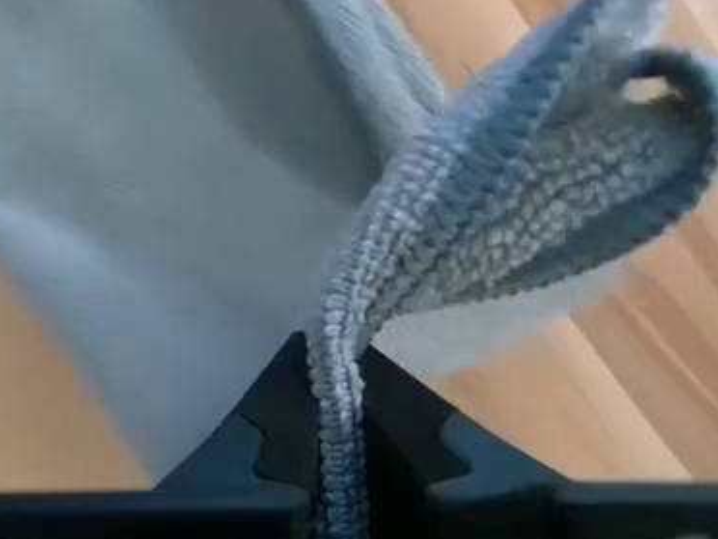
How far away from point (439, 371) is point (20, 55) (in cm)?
15.8

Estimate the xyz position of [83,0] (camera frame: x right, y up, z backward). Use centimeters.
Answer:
(-7.6, 7.5, -16.3)

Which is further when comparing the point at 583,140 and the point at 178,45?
the point at 178,45

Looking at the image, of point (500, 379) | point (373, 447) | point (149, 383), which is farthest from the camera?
point (500, 379)

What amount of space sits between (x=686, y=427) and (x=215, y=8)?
8.28 inches

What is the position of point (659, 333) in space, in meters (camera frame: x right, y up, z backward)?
(0.099, -0.021, -0.226)

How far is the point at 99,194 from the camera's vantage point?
17.3 cm

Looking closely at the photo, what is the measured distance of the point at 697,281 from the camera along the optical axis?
22.6cm

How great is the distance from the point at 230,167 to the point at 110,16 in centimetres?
5.4

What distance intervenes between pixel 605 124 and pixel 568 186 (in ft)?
0.047

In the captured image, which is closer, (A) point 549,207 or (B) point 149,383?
(A) point 549,207

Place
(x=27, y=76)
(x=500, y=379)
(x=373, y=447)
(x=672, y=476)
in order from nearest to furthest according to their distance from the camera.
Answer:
1. (x=373, y=447)
2. (x=27, y=76)
3. (x=500, y=379)
4. (x=672, y=476)

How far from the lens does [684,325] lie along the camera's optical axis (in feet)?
0.748

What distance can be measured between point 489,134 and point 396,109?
0.271 feet

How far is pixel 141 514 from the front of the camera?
0.109 ft

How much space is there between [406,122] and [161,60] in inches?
2.86

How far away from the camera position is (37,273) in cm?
17.2

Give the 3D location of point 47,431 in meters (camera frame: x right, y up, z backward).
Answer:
(-0.095, -0.050, -0.181)

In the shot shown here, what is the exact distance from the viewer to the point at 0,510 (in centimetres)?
3.2

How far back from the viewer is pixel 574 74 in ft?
0.367

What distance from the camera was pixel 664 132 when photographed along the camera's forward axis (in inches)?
4.79

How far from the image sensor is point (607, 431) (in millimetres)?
229

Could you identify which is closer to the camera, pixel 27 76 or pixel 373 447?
pixel 373 447
